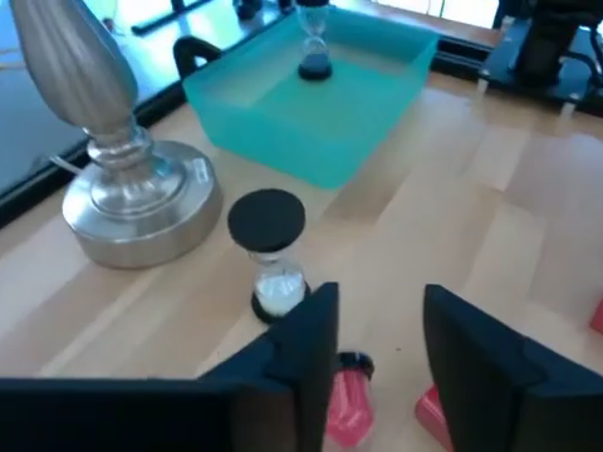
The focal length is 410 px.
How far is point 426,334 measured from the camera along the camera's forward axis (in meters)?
0.097

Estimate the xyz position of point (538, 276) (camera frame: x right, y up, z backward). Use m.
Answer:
(0.197, -0.042, -0.319)

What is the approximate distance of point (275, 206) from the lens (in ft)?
0.830

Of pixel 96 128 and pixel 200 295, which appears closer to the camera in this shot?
pixel 96 128

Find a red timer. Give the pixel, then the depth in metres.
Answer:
(348,401), 0.236 metres

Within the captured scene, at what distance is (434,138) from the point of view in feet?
1.470

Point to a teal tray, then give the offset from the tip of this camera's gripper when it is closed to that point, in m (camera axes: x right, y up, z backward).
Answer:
(313, 89), offset (-0.005, 0.195, -0.416)

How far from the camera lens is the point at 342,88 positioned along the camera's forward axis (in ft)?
1.718

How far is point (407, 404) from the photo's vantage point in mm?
262

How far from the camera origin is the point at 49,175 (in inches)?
16.23

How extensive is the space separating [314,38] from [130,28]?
246.7 centimetres

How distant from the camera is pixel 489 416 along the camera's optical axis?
64mm

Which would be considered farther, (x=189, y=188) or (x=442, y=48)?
(x=442, y=48)

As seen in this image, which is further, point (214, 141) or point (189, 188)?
point (214, 141)

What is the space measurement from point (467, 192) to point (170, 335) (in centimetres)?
29.6

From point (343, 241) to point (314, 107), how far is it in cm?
21.2

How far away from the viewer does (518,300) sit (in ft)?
1.005

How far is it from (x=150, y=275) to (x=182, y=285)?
0.031m

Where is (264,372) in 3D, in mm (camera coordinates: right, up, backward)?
(-5, -22, -61)
